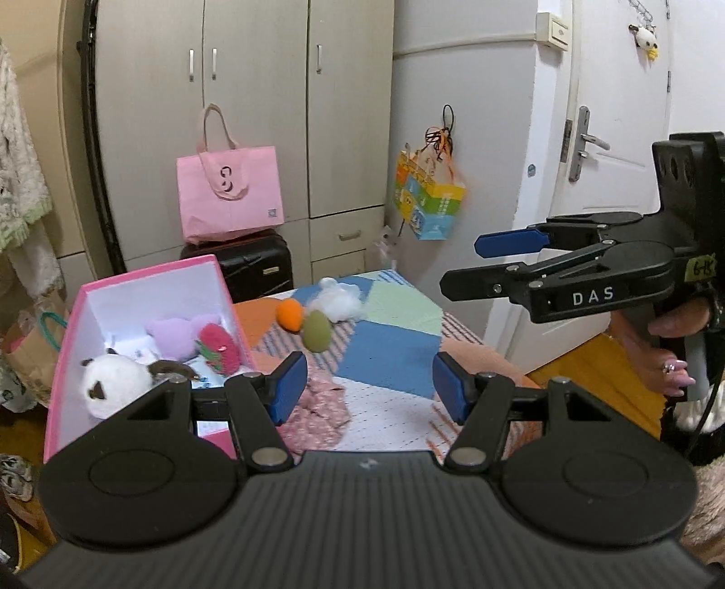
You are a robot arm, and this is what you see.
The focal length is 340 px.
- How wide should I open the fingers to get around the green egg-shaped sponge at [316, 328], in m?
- Around 0.039 m.
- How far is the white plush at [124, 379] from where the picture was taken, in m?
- Around 0.278 m.
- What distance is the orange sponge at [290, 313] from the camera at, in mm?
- Around 463 mm.
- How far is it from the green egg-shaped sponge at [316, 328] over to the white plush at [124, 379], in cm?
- Around 24.8 cm.
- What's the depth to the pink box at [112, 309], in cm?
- Around 37.3 cm.
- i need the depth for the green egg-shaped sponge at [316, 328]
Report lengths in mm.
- Around 434 mm.
